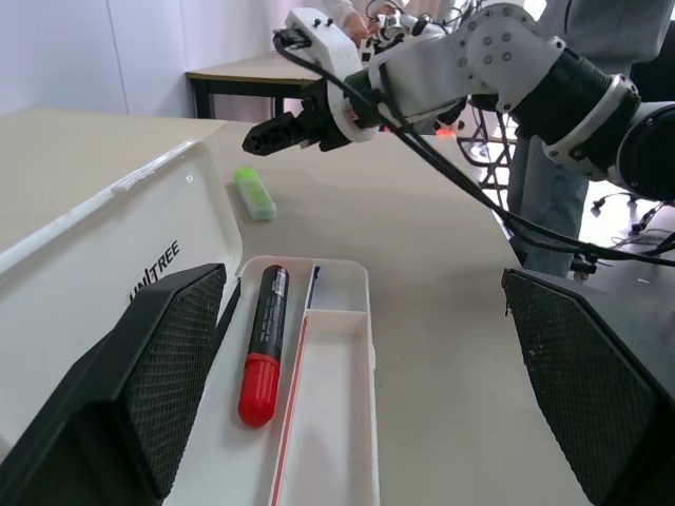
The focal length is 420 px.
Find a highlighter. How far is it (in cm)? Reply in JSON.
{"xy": [252, 194], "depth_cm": 39.3}
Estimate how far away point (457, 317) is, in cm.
27.2
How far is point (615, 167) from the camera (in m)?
0.277
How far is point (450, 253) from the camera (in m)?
0.350
